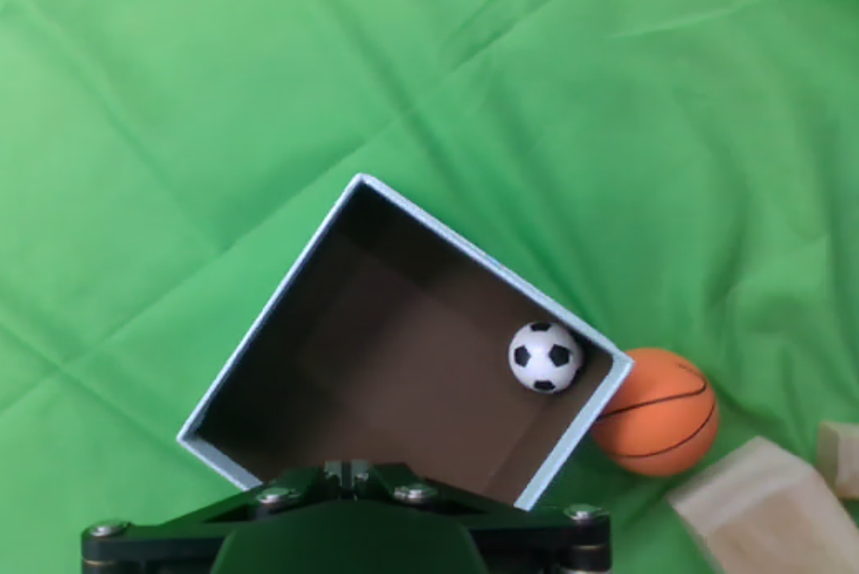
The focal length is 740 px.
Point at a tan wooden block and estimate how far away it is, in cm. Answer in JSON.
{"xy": [768, 521], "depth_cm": 33.3}
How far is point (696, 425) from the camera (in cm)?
33.4
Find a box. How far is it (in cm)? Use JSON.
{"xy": [364, 377], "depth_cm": 39.8}
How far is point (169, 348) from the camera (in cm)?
41.2
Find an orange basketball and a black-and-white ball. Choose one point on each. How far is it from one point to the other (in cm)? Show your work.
Orange basketball: pixel (654, 430), depth ≈ 33.4 cm
Black-and-white ball: pixel (544, 348), depth ≈ 35.7 cm
Offset across the image ≈ 5.5 cm
Depth offset = 35.7 - 33.4 = 2.3 cm
Distance = sqrt(offset across the image^2 + depth offset^2) = sqrt(5.5^2 + 2.3^2) = 6.0 cm
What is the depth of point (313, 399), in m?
0.401
